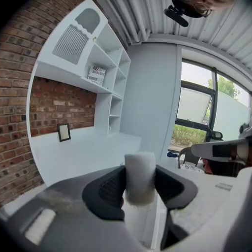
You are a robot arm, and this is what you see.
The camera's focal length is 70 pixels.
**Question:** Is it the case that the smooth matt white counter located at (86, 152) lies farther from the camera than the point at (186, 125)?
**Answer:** Nope.

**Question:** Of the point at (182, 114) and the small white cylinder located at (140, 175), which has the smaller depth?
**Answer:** The small white cylinder located at (140, 175).

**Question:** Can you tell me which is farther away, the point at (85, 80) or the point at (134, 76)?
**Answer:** The point at (134, 76).

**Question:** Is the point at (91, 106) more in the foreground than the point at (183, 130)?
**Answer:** Yep.

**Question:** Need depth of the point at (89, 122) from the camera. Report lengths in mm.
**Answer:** 964mm.

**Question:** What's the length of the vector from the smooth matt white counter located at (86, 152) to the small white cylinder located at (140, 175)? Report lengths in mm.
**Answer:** 517mm.

